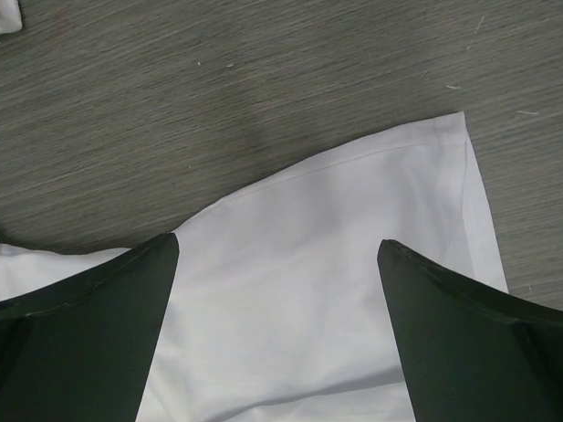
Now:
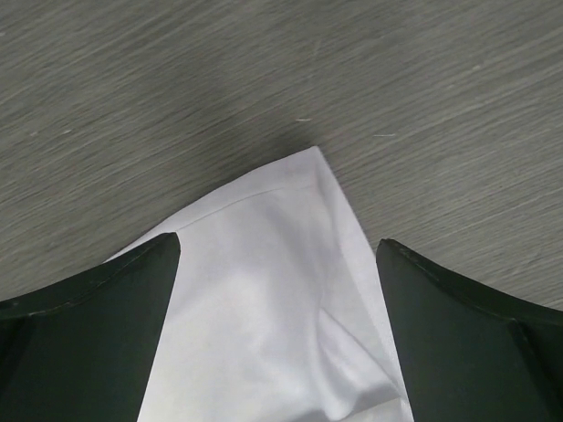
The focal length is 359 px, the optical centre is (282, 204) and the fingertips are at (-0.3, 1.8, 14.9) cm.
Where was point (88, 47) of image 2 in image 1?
out of view
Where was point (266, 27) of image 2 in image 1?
out of view
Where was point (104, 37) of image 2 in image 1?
out of view
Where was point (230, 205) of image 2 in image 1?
[366, 156]
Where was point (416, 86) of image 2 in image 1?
out of view
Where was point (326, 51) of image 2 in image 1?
[489, 26]
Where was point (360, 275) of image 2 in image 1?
[476, 242]
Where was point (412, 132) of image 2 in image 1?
[555, 114]
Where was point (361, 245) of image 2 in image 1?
[483, 213]
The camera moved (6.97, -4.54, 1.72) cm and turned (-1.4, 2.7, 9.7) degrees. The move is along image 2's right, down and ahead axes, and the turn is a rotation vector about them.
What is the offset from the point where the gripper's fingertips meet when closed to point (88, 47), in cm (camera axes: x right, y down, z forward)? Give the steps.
In image 1: out of view, so can't triangulate
Depth ≈ 20.4 cm
Right of the camera ≈ -11.2 cm
Down from the camera ≈ -9.0 cm
Offset = (right, down, depth) − fingertips = (-11.2, -9.0, 20.4) − (-0.3, 1.8, 14.9) = (-10.9, -10.8, 5.5) cm
Between the fingers? no
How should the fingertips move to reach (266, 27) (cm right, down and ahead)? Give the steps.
In image 1: out of view, so can't triangulate
Depth ≈ 19.6 cm
Right of the camera = (x − centre x) × depth ÷ focal length = (266 − 282) × 19.6 ÷ 359 = -0.9 cm
Down from the camera = (y − centre y) × depth ÷ focal length = (27 − 204) × 19.6 ÷ 359 = -9.7 cm
Offset = (right, down, depth) − fingertips = (-0.9, -9.7, 19.6) − (-0.3, 1.8, 14.9) = (-0.6, -11.5, 4.7) cm
Between the fingers? no
